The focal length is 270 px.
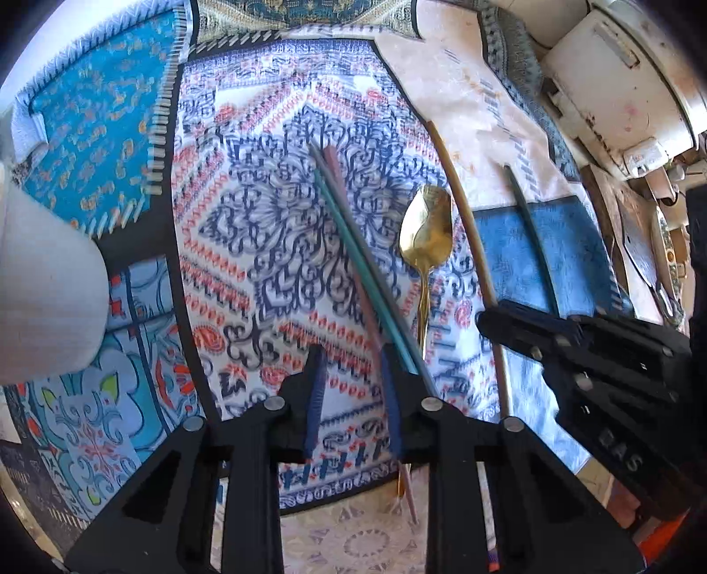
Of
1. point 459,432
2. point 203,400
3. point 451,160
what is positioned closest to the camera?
point 459,432

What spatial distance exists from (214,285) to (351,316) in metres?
0.071

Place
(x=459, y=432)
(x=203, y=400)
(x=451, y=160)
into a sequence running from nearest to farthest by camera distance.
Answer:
1. (x=459, y=432)
2. (x=203, y=400)
3. (x=451, y=160)

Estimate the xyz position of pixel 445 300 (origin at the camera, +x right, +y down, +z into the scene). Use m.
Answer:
(0.053, 0.009, 0.151)

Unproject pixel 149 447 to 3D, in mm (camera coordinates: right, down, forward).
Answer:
(-112, 89, 96)

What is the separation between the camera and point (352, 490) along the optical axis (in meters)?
0.120

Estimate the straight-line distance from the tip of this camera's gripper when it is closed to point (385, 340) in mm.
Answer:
19

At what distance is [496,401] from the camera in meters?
0.150

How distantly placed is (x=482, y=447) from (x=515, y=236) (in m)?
0.163

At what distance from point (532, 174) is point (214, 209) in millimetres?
256

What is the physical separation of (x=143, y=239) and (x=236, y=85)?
0.412ft

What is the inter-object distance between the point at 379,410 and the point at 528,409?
121mm

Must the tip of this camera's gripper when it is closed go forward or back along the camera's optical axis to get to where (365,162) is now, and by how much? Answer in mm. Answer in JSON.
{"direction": "forward", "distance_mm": 22}

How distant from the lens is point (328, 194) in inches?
5.67

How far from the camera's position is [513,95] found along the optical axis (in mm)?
228

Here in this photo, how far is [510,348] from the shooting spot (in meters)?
0.110

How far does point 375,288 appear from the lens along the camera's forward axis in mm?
136

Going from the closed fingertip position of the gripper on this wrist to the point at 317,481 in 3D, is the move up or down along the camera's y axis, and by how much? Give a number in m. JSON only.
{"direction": "down", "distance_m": 0.071}

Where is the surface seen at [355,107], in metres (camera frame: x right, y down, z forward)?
(0.001, -0.123, 0.161)

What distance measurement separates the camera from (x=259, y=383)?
12.0 centimetres

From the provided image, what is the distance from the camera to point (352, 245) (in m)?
0.140

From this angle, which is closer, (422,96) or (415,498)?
(415,498)

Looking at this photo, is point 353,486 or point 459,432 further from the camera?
point 353,486

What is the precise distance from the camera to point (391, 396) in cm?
8.8

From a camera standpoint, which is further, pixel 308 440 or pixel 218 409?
pixel 218 409

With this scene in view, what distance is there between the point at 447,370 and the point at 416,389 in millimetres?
68

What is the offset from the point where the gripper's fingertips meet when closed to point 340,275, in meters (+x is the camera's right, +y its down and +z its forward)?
(-0.007, -0.039, 0.008)
